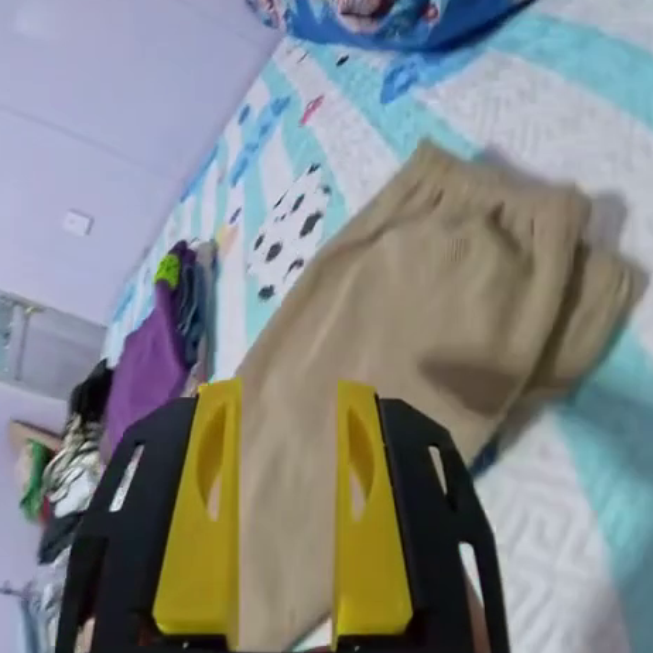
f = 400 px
Operator: Give me the range from the camera to the spot at pixel column 71, row 151. Tell me briefly.
Robot: 118.4 cm.
Operator: In terms of distance to the camera, which is greater: the spot at pixel column 183, row 144 or the spot at pixel column 468, row 239? Tell me briefly.
Robot: I'd go with the spot at pixel column 183, row 144.
Operator: The spot at pixel column 115, row 301 vs the spot at pixel column 150, row 177, which is nearer the lens? Tell me briefly.
Robot: The spot at pixel column 150, row 177 is closer.
Operator: the spot at pixel column 417, row 334 vs the spot at pixel column 594, row 325, which is further away
Tell me briefly.
Robot: Probably the spot at pixel column 417, row 334.
Operator: If I drew a straight line from the spot at pixel column 594, row 325 to the spot at pixel column 71, row 151, how long would it be? Tell me briefly.
Robot: It comes to 156.7 cm.
